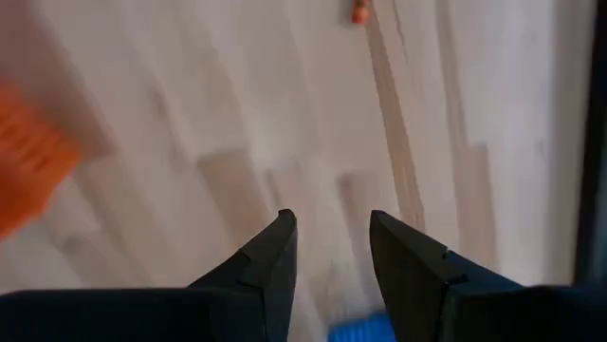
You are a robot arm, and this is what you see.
Operator: Is the orange basket at (39, 152) beyond where the jaws end up after a 120 millimetres advance along their pointing direction? (yes/no)
Robot: no
Operator: Sideways and up-down adjustment to point the claw at the orange basket at (39, 152)?
Robot: 166 millimetres to the left, 5 millimetres up
